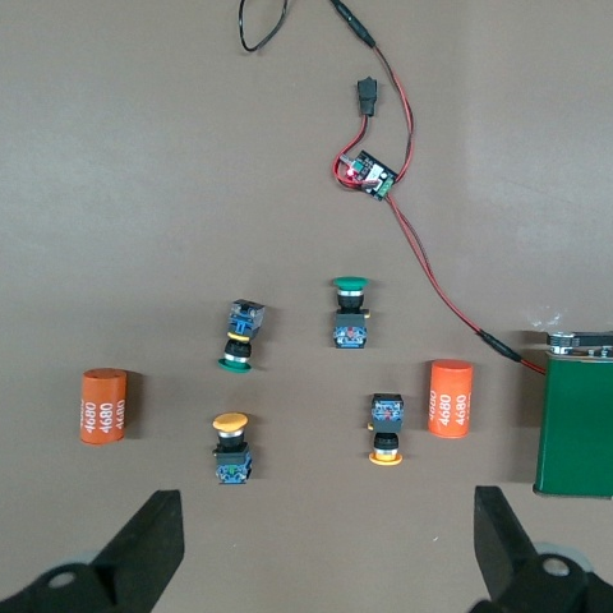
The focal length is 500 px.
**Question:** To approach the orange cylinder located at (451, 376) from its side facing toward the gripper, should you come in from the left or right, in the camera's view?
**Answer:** left

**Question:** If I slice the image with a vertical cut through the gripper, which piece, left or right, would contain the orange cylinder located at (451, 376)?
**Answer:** right

